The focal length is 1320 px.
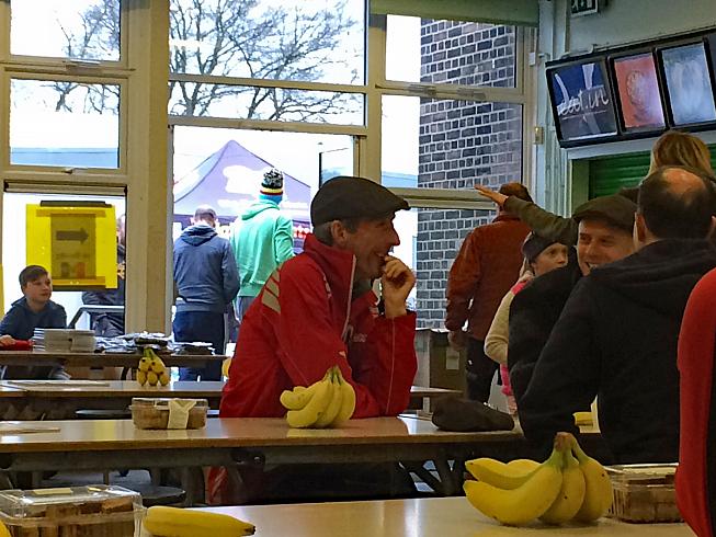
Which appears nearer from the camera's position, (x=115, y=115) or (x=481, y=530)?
(x=481, y=530)

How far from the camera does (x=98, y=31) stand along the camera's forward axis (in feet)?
30.5

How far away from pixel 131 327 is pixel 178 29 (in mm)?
2152

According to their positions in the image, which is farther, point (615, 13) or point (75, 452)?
point (615, 13)

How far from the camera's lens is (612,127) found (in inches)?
360

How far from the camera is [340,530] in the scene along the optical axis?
6.98 ft

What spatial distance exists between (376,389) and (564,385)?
52.2 inches

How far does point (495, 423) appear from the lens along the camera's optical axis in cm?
364

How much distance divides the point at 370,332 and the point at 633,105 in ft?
17.2

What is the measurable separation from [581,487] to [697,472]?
802 mm

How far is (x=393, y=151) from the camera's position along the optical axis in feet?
33.2

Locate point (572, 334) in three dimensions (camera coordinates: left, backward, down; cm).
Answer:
(-47, -291, 15)

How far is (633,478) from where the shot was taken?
2.33 m

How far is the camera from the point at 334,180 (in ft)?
13.7

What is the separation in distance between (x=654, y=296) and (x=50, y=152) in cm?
687

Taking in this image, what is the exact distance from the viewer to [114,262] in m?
9.31

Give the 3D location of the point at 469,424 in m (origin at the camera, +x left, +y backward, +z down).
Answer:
(-0.31, -3.68, 0.43)

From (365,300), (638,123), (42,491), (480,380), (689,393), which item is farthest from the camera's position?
(638,123)

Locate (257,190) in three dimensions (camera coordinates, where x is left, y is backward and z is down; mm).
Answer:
(759, -9961, -590)

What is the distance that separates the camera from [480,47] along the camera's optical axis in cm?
1043

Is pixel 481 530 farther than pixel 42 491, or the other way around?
pixel 481 530

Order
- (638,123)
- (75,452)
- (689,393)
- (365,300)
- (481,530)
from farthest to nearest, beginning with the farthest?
(638,123)
(365,300)
(75,452)
(481,530)
(689,393)

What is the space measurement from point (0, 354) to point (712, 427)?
252 inches
